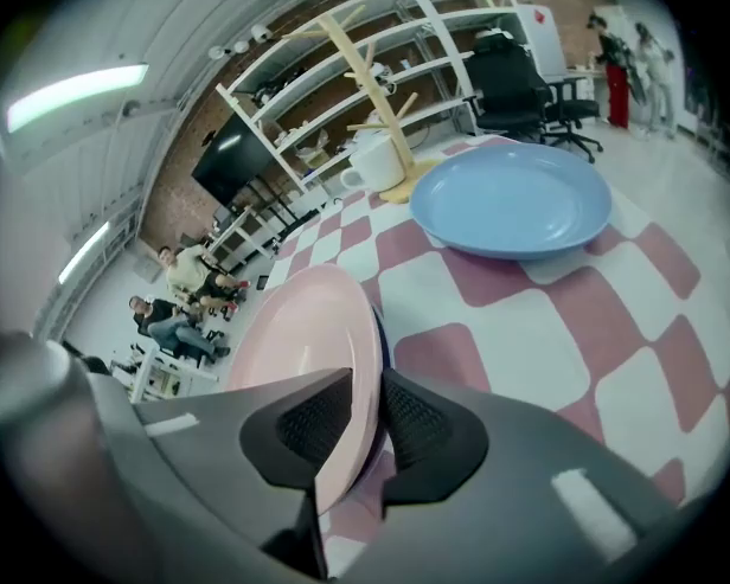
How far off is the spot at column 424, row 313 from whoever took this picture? 164 millimeters from the camera.
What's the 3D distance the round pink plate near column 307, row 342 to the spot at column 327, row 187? roughly 2655 millimeters
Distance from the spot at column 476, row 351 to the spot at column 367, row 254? About 189 millimeters apart.
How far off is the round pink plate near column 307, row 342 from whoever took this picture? 174 millimeters or so.
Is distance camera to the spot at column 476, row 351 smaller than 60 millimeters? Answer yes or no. No.
